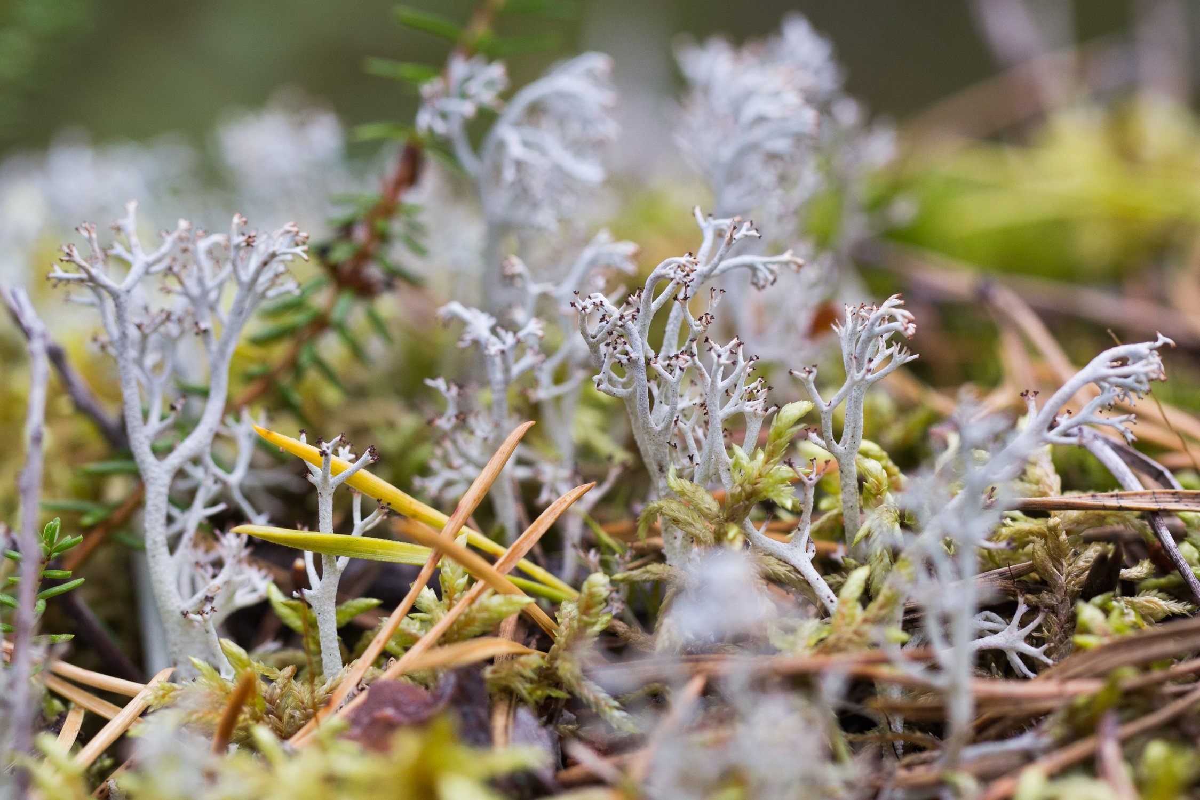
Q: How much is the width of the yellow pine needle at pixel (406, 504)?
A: 0.2 centimetres.
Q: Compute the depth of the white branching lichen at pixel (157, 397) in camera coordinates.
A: 10.2 centimetres.
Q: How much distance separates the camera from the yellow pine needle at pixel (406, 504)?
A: 9.5 centimetres.
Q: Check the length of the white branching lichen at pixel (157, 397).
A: 4.6 centimetres.
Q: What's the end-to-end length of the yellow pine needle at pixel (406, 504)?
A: 3.5 centimetres.
